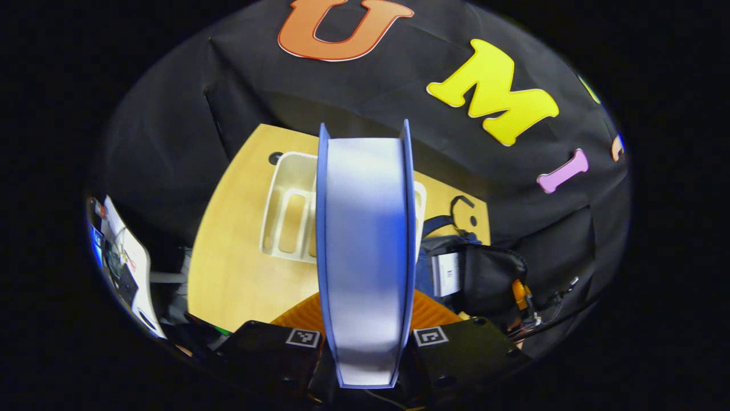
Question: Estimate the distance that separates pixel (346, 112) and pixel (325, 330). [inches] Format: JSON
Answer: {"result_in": 21.2}

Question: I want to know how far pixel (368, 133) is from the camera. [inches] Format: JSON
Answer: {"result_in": 20.3}

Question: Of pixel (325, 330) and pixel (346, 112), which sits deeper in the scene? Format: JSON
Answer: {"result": "pixel (346, 112)"}

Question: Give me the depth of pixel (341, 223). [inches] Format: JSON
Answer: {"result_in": 3.4}

